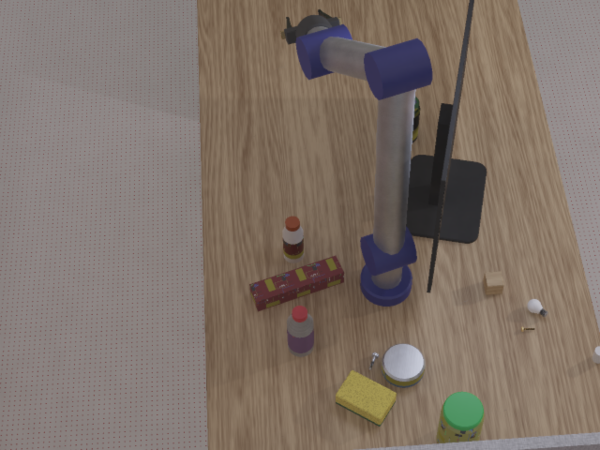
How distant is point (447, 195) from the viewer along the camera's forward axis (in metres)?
2.583

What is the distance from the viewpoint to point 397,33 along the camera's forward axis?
2883mm

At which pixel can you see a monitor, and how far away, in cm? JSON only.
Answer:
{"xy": [459, 184], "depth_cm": 260.0}

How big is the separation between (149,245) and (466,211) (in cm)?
138.7

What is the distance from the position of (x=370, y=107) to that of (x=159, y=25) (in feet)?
5.485

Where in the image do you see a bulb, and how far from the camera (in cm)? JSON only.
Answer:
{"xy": [536, 307], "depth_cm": 239.8}

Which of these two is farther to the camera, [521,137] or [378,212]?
[521,137]

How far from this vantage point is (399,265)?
234.0 cm

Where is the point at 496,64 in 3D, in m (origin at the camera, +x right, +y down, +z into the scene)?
(0.467, -0.382, 2.818)

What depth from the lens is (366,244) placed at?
7.649 feet

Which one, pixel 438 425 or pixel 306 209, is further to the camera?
pixel 306 209

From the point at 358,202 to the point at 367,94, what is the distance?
314mm

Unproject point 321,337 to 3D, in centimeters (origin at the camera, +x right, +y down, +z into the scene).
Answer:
(4.3, 22.6, 239.5)

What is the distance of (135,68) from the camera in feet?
13.453

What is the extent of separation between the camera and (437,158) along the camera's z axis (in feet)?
8.002

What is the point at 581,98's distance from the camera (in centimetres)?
398.3

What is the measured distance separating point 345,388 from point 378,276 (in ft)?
0.805

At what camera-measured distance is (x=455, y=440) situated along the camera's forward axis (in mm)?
2170
